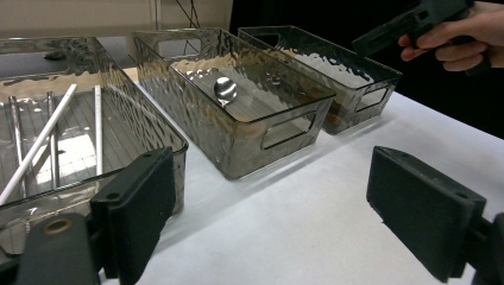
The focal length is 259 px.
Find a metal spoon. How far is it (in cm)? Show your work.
Pixel: (226, 89)
Edges: (215, 92), (235, 92)
Size in the image = 235 - 215 = 20 px
Physical size ~ 3.1 cm
Depth = focal length * physical size / size in the image = 259 * 3.1 / 20 = 40.1 cm
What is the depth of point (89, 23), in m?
1.373
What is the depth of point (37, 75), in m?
0.323
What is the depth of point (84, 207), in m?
0.162
